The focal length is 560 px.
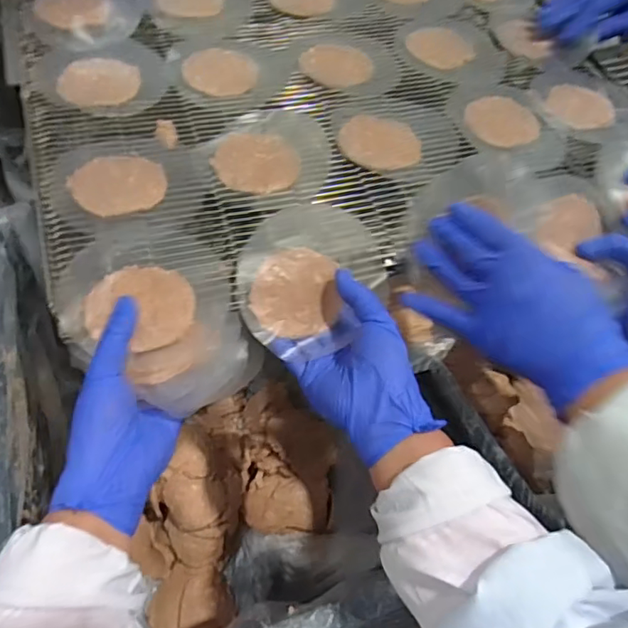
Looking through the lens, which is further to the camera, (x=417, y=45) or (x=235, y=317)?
(x=417, y=45)

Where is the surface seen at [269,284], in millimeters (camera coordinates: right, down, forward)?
(-34, -23, 428)

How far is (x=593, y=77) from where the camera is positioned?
0.625m

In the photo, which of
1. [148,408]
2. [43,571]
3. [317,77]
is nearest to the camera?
[43,571]

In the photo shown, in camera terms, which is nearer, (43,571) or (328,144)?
(43,571)

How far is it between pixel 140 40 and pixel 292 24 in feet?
0.539

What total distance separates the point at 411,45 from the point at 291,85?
0.502 ft

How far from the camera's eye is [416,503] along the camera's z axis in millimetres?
328

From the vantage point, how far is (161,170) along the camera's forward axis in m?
0.469

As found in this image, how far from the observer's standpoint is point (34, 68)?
0.530 m

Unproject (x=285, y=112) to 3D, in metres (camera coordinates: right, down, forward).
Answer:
(-0.027, -0.184, 0.517)

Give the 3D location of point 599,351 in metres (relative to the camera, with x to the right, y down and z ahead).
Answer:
(0.182, 0.024, 0.359)

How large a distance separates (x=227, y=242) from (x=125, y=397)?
15.4cm

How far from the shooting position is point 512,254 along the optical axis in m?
0.387

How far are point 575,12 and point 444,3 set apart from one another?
0.142 metres

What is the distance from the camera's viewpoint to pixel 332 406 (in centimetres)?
38.5

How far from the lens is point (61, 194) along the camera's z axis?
1.447ft

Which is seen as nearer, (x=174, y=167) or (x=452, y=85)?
(x=174, y=167)

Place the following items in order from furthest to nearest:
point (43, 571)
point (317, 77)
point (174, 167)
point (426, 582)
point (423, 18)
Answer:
point (423, 18)
point (317, 77)
point (174, 167)
point (426, 582)
point (43, 571)

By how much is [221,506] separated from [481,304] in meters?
0.365

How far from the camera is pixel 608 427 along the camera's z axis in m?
0.320

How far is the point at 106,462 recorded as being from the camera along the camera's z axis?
328mm

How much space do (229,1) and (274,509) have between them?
1.859 ft
